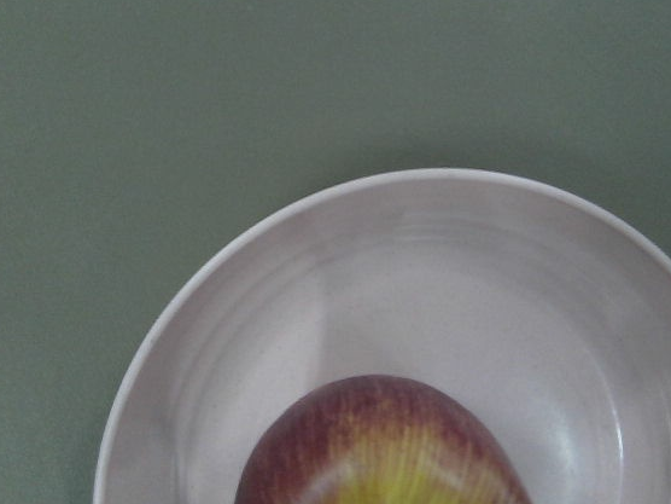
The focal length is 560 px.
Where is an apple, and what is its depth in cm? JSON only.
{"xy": [373, 449], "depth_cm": 12.4}
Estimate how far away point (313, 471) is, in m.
0.125
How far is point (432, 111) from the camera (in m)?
0.191
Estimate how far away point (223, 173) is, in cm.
18.7
